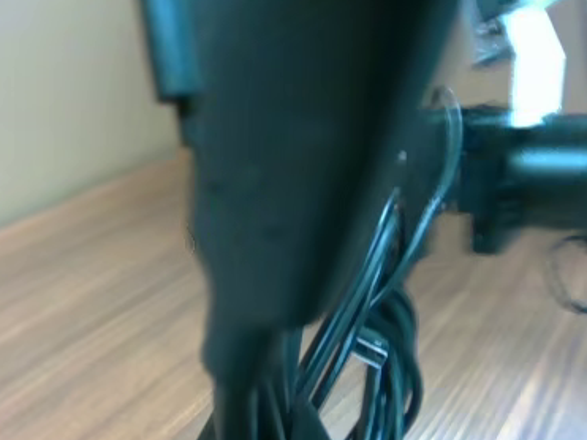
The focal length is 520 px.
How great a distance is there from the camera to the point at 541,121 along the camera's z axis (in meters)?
0.242

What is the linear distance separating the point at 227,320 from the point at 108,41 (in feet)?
2.367

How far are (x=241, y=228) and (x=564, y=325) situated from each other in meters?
0.670

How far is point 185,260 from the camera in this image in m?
0.647

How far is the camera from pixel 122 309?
566 millimetres

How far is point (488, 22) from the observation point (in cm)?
24.7

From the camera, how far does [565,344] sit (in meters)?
0.602

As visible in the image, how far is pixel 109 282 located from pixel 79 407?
0.565 feet

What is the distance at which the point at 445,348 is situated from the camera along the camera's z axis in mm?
575

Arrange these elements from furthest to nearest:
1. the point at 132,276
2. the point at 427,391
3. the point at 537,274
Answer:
1. the point at 537,274
2. the point at 132,276
3. the point at 427,391

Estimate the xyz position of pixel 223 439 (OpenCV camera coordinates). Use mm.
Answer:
(-10, 31, 72)

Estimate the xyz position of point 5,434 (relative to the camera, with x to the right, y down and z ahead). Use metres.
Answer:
(-0.255, 0.190, 0.430)

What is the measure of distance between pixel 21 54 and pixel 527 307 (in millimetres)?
689

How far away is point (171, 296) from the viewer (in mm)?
591

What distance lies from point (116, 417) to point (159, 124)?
0.508 metres

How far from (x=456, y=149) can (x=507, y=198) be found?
36mm

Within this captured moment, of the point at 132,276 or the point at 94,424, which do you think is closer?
the point at 94,424

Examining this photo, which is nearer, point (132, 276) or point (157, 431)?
point (157, 431)

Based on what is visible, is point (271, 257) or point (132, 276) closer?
point (271, 257)

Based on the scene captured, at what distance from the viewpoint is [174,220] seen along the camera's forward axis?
0.713 m

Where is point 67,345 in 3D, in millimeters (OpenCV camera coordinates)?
(-236, 131, 516)

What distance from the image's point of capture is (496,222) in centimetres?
24.0

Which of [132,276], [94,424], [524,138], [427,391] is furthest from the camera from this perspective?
[132,276]
